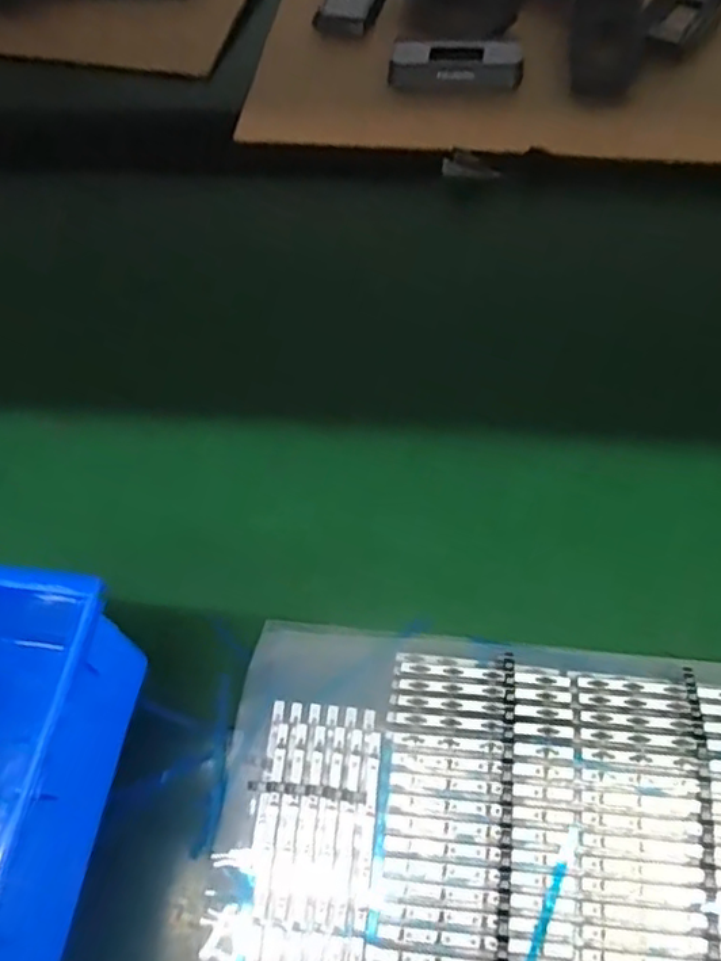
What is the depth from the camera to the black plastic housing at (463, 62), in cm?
42.9
